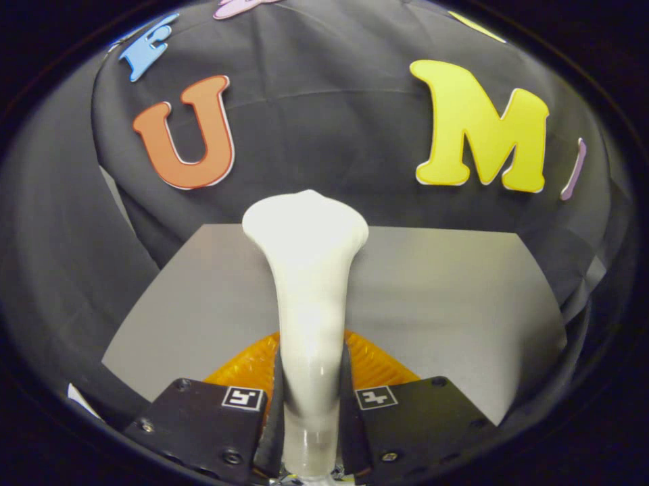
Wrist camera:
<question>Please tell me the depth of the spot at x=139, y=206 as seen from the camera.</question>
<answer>Depth: 0.424 m.</answer>
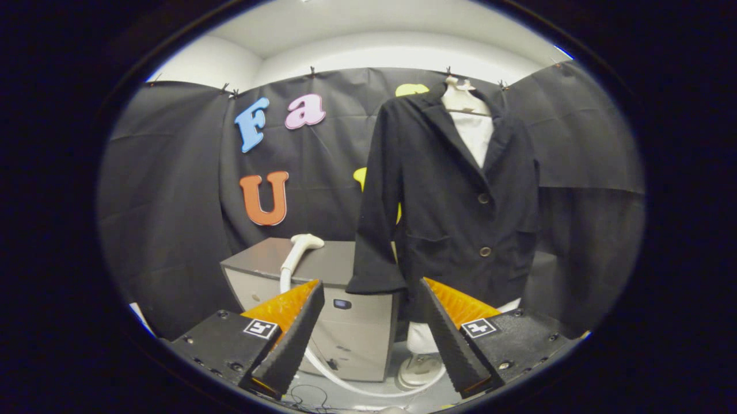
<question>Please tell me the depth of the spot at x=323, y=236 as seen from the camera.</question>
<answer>Depth: 0.842 m.</answer>
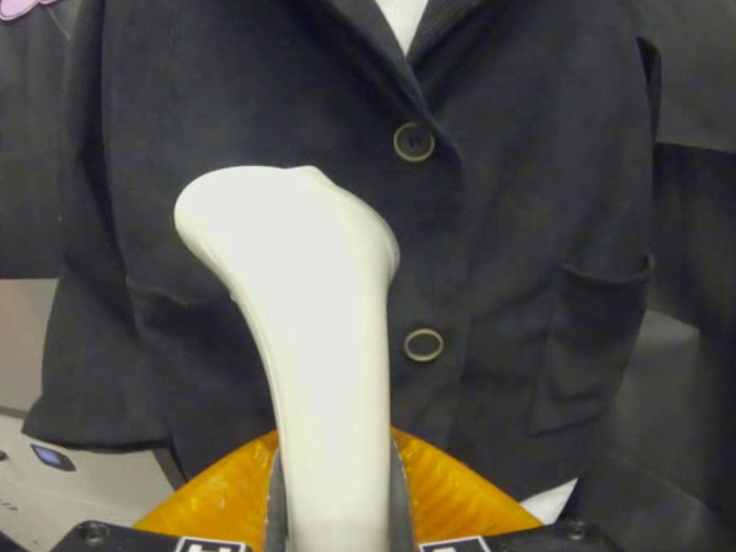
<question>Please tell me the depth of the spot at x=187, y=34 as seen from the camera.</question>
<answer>Depth: 0.170 m.</answer>
